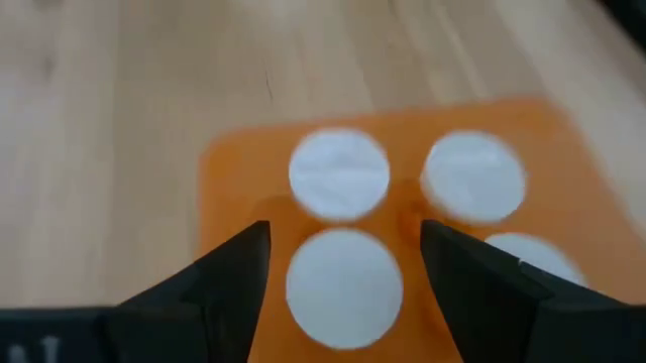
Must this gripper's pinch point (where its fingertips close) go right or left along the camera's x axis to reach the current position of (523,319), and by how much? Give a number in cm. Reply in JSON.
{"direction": "right", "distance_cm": 2.9}

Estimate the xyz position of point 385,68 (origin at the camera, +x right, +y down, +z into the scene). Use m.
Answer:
(0.049, -0.088, 0.251)

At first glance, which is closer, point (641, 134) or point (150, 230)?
point (150, 230)

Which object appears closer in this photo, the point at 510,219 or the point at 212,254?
the point at 212,254

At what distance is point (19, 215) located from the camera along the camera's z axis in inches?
7.47

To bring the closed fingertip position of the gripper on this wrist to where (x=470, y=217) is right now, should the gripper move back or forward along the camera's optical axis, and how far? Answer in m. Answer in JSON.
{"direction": "forward", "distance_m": 0.027}

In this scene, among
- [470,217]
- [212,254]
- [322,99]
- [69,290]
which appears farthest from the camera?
[322,99]

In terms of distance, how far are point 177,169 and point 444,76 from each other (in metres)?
0.20

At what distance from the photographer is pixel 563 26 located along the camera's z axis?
0.28m

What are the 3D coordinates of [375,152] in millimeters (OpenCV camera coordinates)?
(24, -13, 144)

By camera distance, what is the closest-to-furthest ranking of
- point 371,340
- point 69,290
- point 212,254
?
point 212,254
point 371,340
point 69,290

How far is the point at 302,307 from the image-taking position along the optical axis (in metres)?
0.12

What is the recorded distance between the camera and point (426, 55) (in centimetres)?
25.9

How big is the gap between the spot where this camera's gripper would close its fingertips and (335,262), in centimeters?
1.8

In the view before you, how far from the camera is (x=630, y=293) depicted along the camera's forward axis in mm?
190

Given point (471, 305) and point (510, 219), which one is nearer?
point (471, 305)

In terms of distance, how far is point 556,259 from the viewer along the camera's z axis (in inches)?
5.04

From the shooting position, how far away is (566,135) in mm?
235

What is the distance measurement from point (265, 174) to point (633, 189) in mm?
246

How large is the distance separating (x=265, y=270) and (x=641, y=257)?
238 millimetres

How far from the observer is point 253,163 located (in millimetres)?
211

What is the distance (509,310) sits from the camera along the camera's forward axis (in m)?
0.07

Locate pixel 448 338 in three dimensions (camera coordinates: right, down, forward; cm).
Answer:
(6.8, 8.3, 17.4)

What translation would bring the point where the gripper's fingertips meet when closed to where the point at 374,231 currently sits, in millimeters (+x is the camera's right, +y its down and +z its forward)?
(22, 11, 88)

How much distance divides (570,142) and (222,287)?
264 millimetres

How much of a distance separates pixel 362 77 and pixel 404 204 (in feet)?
0.34

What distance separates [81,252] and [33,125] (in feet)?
0.33
